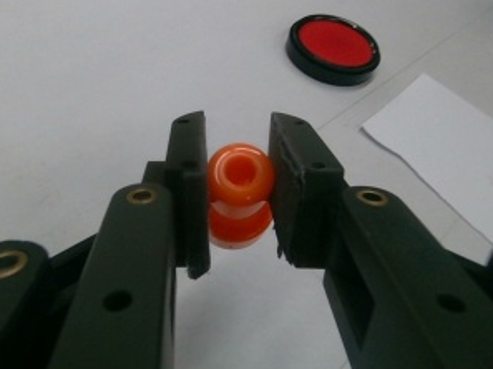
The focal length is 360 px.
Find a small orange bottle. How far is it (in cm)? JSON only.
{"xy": [239, 167], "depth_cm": 10.5}
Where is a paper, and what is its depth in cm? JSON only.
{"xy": [490, 173], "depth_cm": 22.5}
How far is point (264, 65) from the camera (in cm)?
25.4
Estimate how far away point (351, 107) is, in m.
0.242
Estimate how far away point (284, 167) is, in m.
0.096
